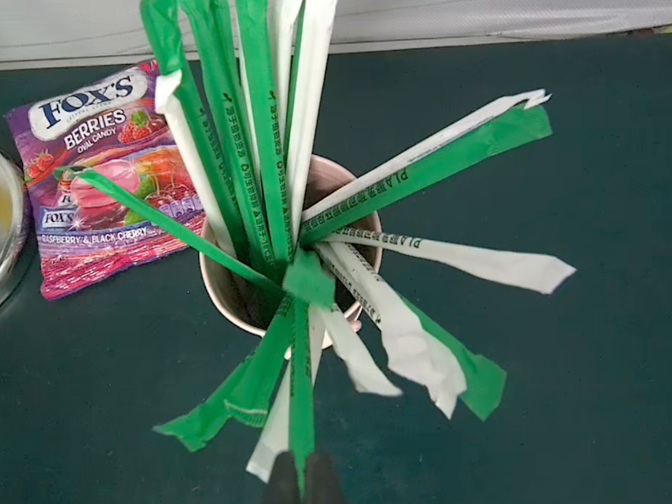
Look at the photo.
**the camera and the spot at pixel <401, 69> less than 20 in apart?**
yes

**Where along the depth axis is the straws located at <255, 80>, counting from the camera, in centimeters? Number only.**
18.1

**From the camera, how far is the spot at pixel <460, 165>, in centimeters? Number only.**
19.8

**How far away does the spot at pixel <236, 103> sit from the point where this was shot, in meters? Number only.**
0.188

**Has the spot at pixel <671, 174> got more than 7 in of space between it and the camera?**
yes

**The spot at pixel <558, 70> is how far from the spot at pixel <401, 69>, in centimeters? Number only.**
13.2

